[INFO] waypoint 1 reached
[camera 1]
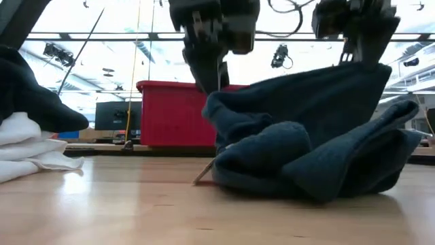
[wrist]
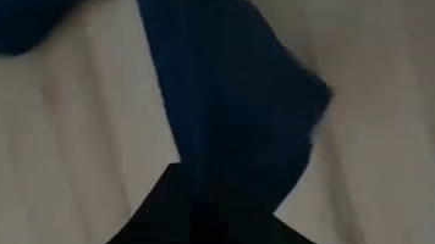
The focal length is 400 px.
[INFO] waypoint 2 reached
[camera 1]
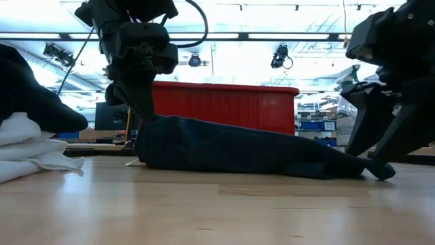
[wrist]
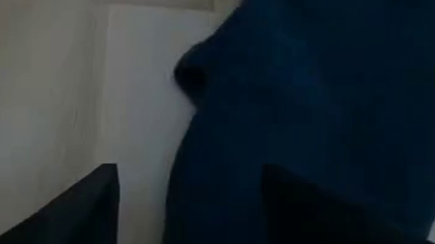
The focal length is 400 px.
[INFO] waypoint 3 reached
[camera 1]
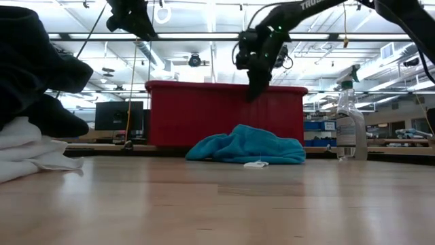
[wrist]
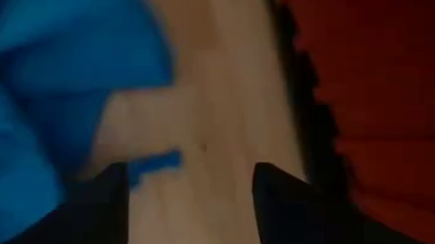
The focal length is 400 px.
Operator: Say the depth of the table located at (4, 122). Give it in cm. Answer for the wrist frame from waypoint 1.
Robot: 28
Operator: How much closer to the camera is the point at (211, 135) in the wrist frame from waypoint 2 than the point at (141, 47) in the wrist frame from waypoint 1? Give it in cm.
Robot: 12
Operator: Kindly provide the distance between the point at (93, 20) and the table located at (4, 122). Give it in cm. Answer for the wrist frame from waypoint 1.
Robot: 11
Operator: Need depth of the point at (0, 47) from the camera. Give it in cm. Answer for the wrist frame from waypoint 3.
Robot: 21
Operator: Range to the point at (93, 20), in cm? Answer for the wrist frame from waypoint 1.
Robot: 25
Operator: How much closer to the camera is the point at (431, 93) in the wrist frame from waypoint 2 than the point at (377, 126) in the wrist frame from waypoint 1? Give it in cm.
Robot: 8
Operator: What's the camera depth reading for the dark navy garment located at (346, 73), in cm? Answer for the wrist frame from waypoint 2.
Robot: 15
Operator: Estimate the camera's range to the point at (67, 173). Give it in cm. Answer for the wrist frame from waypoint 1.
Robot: 28
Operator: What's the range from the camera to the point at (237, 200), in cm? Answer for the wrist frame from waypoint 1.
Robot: 8
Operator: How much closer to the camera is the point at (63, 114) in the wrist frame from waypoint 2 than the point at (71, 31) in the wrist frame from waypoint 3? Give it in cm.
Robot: 10
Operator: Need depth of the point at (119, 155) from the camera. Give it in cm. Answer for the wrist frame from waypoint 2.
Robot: 13
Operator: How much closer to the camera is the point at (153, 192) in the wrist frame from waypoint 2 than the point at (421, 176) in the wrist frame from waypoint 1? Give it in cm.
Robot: 10
